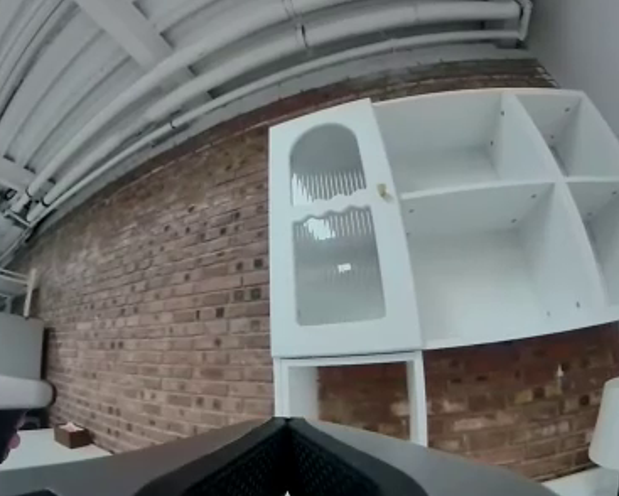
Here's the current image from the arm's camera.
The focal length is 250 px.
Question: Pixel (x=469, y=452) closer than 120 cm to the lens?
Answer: yep

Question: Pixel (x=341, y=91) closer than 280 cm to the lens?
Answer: yep

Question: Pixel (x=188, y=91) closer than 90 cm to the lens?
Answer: nope

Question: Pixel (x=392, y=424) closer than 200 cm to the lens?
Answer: yep

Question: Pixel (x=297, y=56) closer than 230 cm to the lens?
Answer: yep

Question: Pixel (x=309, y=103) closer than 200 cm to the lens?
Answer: yep

